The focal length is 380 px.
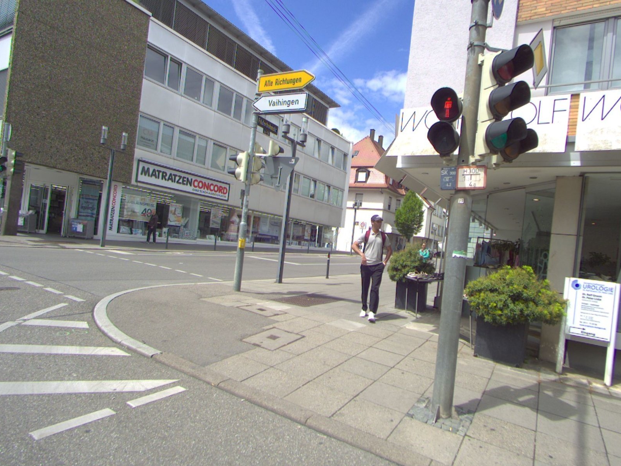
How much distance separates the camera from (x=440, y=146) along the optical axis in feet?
11.1

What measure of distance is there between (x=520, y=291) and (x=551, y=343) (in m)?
1.19

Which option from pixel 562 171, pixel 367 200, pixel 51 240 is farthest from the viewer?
pixel 367 200

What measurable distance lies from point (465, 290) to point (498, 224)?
34.2 feet

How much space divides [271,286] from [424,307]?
404 cm

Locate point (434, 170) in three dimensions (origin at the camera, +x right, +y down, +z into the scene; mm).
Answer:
(1945, -940, 5923)

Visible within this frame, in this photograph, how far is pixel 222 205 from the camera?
26007 mm

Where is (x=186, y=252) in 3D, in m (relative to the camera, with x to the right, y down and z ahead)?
(-5.90, 0.90, 18.60)

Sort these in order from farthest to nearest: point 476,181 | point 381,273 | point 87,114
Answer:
point 87,114 → point 381,273 → point 476,181

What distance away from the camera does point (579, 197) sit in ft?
17.0

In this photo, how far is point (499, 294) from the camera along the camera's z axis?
4912 mm

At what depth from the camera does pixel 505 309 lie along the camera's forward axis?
15.6ft

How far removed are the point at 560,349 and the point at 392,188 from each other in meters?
42.3

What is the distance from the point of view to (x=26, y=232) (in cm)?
1798

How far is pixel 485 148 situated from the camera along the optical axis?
126 inches

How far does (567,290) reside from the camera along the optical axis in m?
4.97

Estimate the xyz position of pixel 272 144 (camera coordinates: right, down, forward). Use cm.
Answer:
(-79, -178, 815)

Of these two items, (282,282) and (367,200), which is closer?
(282,282)

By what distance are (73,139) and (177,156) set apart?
5.47 meters

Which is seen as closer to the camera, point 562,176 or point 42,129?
point 562,176

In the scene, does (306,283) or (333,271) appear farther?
(333,271)

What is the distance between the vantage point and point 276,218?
3114 cm

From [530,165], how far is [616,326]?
7.10ft
